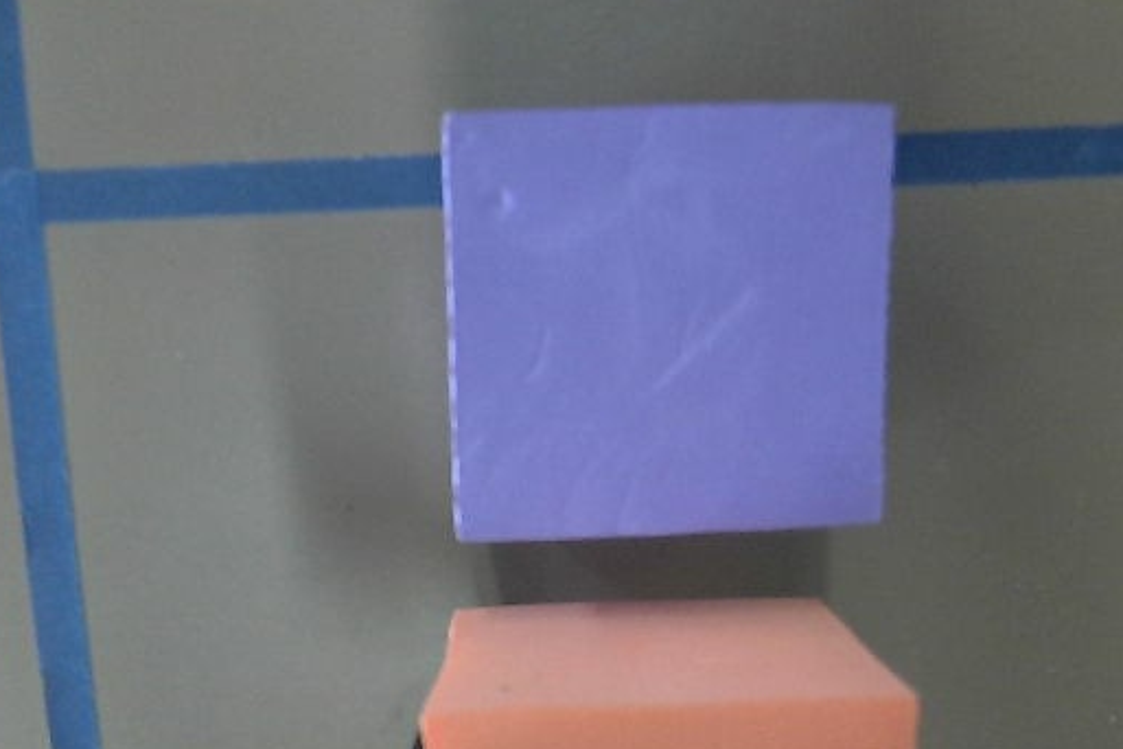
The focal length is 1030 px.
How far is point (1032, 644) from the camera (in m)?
0.215
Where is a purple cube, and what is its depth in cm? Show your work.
Position in the image: (668, 272)
Edges: (450, 327), (885, 314)
Size in pixels = sqrt((885 - 450)^2 + (327 - 314)^2) = 435 px
Physical size: about 6.0 cm
Depth = focal length * physical size / size in pixels = 1030 * 6.0 / 435 = 14.2 cm
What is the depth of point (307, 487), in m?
0.203
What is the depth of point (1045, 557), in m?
0.212
